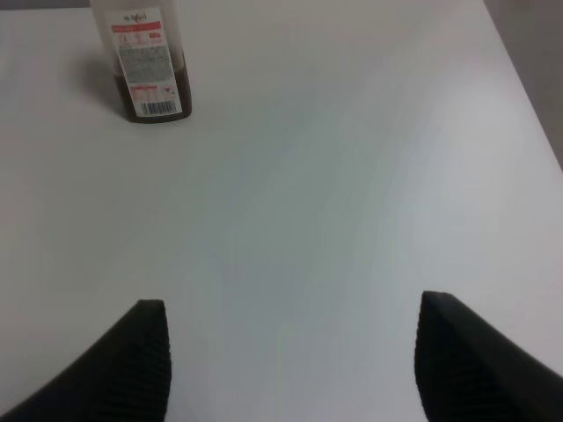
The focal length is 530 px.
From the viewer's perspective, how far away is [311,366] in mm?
357

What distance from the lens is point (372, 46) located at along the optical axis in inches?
22.36

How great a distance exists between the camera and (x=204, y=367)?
0.357 meters

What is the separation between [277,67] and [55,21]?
0.257 metres

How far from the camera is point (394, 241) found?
419 millimetres

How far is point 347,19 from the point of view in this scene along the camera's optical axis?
1.952 feet

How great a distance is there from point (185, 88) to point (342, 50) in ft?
0.598

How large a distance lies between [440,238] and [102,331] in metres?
0.262

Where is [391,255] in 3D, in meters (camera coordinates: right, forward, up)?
(0.087, 0.411, -0.032)

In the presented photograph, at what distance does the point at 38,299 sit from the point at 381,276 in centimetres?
25.2

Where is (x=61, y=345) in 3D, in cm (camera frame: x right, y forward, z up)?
(-14.9, 36.6, -9.0)

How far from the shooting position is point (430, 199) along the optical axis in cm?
44.5

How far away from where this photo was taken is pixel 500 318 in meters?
0.378

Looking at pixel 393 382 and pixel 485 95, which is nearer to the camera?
pixel 393 382

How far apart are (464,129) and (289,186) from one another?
0.579 feet

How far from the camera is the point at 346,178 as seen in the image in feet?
1.504

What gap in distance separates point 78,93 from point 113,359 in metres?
0.489

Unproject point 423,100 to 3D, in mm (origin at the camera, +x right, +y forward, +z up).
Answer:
(140, 518, 111)

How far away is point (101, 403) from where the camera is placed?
7.9cm

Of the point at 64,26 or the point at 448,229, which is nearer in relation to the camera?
the point at 448,229
